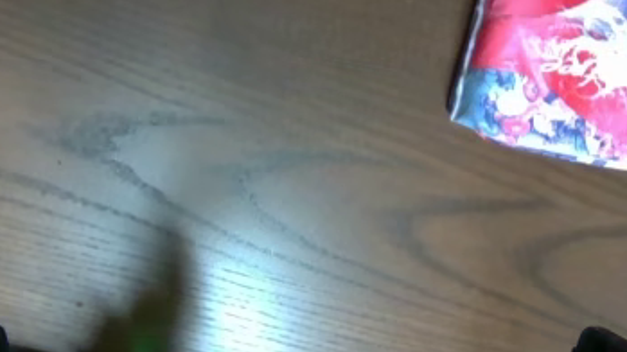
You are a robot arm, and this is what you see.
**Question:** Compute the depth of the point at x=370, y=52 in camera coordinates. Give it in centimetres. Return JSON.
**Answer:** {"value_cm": 35.6}

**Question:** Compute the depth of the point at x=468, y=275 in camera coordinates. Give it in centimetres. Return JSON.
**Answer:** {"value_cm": 40.9}

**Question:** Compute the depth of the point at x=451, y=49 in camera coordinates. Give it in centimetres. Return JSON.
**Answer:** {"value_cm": 36.2}

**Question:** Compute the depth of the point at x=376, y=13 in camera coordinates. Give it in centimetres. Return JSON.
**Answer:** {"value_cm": 35.0}

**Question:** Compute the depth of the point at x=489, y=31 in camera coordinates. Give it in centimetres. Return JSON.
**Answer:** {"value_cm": 31.5}

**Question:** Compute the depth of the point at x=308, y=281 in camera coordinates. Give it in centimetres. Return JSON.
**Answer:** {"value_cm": 39.5}

